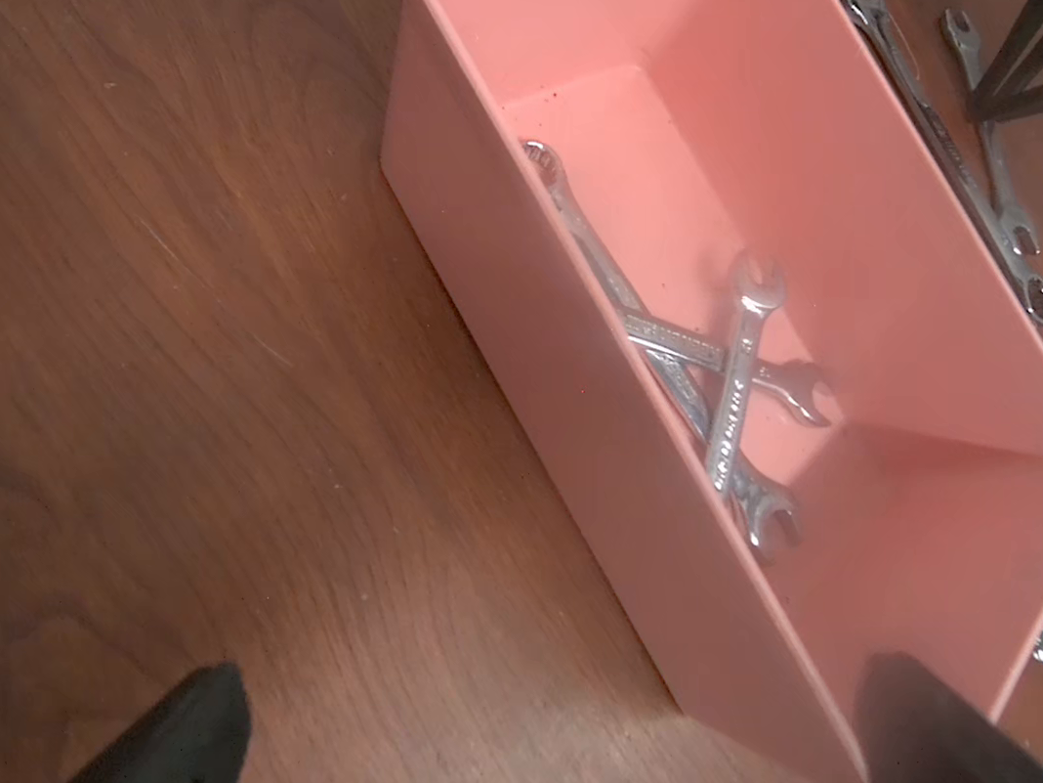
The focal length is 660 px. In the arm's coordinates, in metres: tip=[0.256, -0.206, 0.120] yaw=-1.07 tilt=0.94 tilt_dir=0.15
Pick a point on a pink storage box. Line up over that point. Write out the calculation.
Pink storage box: at (642, 32)
Spot straight below the gripper: (399, 628)
Offset right in the image: about 0.077 m
Offset up in the image: about 0.213 m
Image right, in the arm's axes = (cos(yaw), sin(yaw)) = (cos(-1.07), sin(-1.07)) = (0.480, -0.877)
Image up, in the arm's axes = (-sin(yaw), cos(yaw)) = (0.877, 0.480)
Move = offset right * image right + offset up * image up = 0.077 * (0.480, -0.877) + 0.213 * (0.877, 0.480) = (0.224, 0.035) m
Goal = tip + move = (0.256, -0.206) + (0.224, 0.035) = (0.480, -0.171) m
Distance to move = sqrt(0.224^2 + 0.035^2) = 0.227 m
Lined up to begin with (within 0.02 m)? 0.227 >= 0.02, so no
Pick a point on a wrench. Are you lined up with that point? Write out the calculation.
Wrench: at (765, 504)
Spot straight below the gripper: (399, 628)
Offset right in the image: about 0.133 m
Offset up in the image: about 0.038 m
Image right, in the arm's axes = (cos(yaw), sin(yaw)) = (cos(-1.07), sin(-1.07)) = (0.480, -0.877)
Image up, in the arm's axes = (-sin(yaw), cos(yaw)) = (0.877, 0.480)
Move = offset right * image right + offset up * image up = 0.133 * (0.480, -0.877) + 0.038 * (0.877, 0.480) = (0.097, -0.098) m
Goal = tip + move = (0.256, -0.206) + (0.097, -0.098) = (0.353, -0.304) m
Distance to move = sqrt(0.097^2 + (-0.098)^2) = 0.138 m
Lined up (within 0.02 m)? 0.138 >= 0.02, so no
